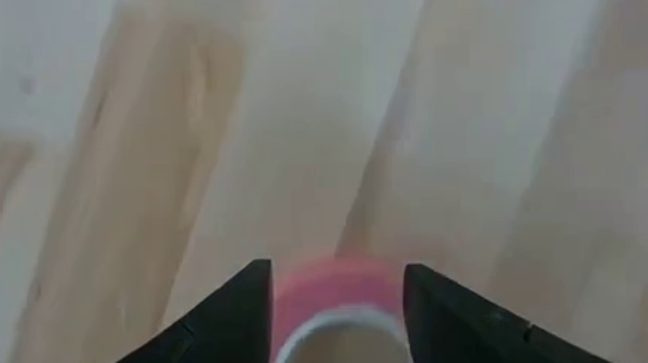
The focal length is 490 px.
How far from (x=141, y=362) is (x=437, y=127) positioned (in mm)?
112

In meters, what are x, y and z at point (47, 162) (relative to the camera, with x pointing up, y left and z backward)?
(0.006, 0.087, -0.146)

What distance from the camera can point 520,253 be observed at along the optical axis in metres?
0.151

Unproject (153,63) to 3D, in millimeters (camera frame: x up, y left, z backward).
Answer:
(36, 52, -145)

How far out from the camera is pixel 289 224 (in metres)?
0.149

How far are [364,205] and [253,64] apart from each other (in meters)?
0.054

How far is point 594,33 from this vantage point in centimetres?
14.8

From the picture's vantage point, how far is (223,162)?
0.147m

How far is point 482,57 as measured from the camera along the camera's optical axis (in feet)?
0.485

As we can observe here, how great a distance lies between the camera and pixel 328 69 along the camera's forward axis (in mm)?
147

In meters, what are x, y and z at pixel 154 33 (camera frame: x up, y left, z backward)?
(0.045, 0.051, -0.145)

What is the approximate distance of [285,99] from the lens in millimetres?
147

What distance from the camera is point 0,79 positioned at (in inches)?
5.67

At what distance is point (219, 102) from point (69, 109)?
4.7cm

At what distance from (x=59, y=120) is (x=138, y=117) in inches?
0.99

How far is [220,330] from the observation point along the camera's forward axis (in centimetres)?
7.1

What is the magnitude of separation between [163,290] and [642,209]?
0.489 ft

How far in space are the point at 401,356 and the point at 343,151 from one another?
67 millimetres
